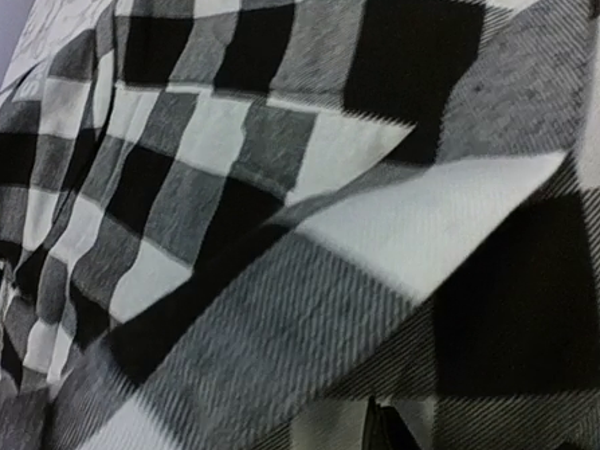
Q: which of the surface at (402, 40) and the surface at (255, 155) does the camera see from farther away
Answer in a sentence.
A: The surface at (255, 155) is further away.
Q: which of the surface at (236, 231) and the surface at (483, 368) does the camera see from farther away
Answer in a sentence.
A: The surface at (236, 231) is further away.
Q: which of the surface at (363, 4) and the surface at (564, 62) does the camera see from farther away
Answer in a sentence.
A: The surface at (363, 4) is further away.
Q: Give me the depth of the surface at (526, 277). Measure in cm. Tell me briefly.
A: Maybe 8.8 cm.
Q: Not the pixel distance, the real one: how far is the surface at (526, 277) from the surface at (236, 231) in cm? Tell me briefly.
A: About 10.3 cm, straight-line.
